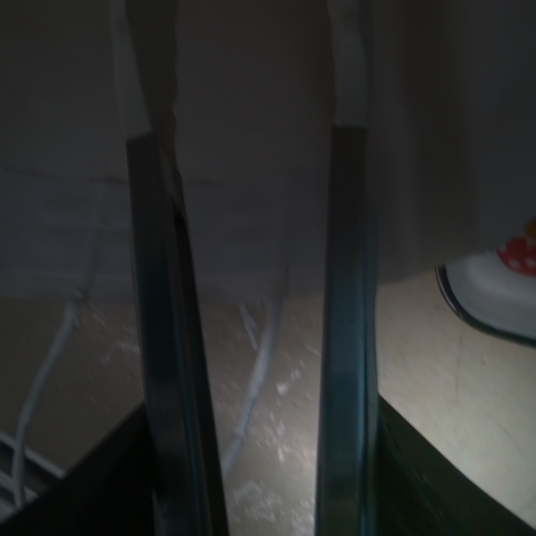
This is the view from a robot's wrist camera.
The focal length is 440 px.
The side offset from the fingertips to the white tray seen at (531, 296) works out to 0.156 metres right.
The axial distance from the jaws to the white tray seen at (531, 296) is 0.148 metres.
